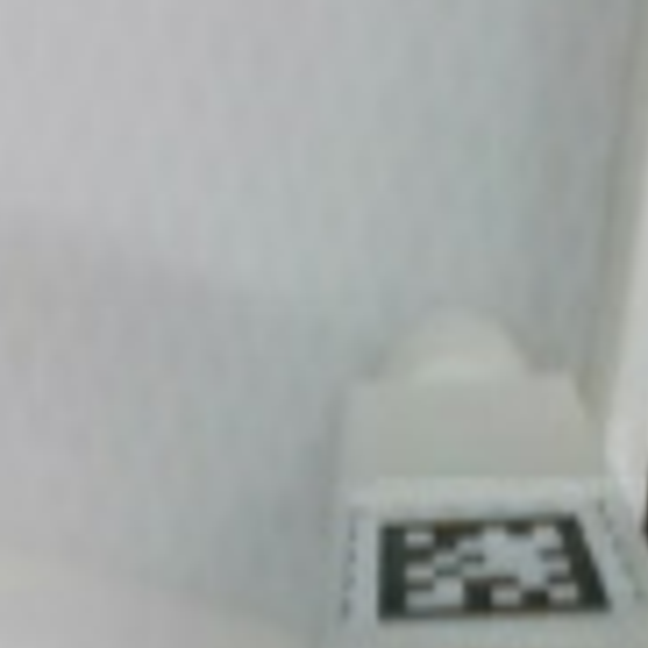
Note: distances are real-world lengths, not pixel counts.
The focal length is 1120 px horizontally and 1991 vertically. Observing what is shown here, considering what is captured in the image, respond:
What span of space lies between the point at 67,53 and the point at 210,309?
0.101 ft

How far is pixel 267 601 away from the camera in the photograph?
0.624ft

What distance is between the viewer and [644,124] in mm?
158

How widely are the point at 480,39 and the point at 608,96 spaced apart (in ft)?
0.069

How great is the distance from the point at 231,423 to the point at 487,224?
4.6 centimetres

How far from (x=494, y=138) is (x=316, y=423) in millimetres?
39

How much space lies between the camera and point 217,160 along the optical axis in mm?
183

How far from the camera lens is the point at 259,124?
0.597 feet

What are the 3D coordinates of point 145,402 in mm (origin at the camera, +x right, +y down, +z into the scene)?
(-29, 7, 188)

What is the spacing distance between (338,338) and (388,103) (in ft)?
0.075

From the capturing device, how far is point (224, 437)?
7.39 inches

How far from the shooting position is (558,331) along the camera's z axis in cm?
18.0

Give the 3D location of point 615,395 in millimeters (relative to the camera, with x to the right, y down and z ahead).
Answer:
(41, 5, 154)

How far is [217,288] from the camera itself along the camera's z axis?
0.185 metres

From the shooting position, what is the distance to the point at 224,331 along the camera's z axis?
0.610ft

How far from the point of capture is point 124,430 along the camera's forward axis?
0.621 ft

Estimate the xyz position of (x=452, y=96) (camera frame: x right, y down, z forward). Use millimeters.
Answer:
(20, -20, 178)
